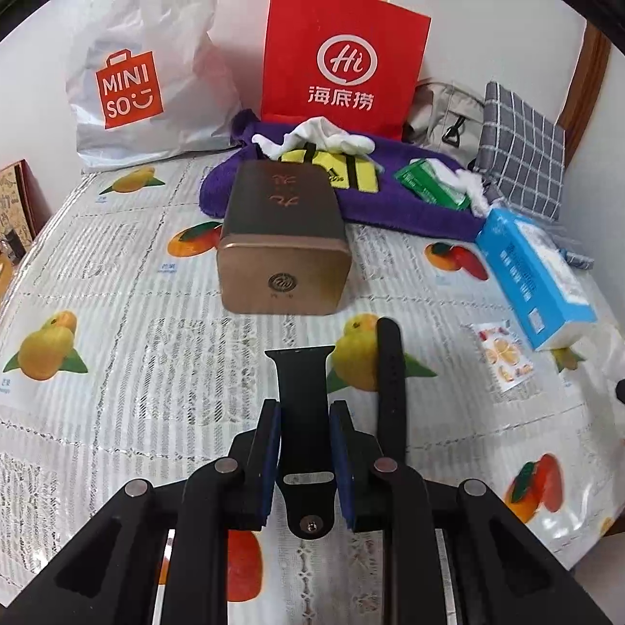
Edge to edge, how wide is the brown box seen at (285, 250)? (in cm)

Probably around 7.5 cm.

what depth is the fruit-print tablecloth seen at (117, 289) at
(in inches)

The camera is 8.0 in from the fruit-print tablecloth seen at (117, 289).

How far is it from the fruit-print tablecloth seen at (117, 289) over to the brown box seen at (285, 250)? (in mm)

About 148 mm apart.

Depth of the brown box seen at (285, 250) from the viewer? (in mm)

Maybe 163 mm.

